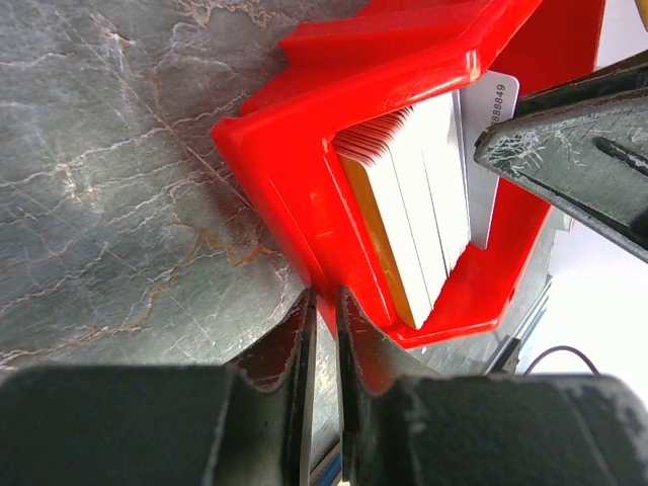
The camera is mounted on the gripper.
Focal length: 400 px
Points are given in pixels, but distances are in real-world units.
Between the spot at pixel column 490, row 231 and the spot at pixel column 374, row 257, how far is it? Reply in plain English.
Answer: Measured in 3D, the distance from the spot at pixel column 374, row 257 to the spot at pixel column 490, row 231 is 3.2 inches.
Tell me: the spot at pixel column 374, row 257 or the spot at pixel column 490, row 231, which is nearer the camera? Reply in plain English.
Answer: Between the spot at pixel column 374, row 257 and the spot at pixel column 490, row 231, the one more in the foreground is the spot at pixel column 374, row 257.
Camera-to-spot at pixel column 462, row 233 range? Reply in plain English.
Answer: The spot at pixel column 462, row 233 has a depth from the camera of 6.8 inches.
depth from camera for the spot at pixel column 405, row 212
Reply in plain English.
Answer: The image puts the spot at pixel column 405, row 212 at a depth of 5.2 inches.
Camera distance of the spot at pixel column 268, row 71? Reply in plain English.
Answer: The camera is separated from the spot at pixel column 268, row 71 by 5.6 inches.
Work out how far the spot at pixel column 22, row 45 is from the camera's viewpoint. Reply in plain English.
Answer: The distance between the lens and the spot at pixel column 22, row 45 is 3.5 inches.
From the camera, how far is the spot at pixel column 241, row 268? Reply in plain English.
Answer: The distance between the camera and the spot at pixel column 241, row 268 comes out to 6.1 inches.
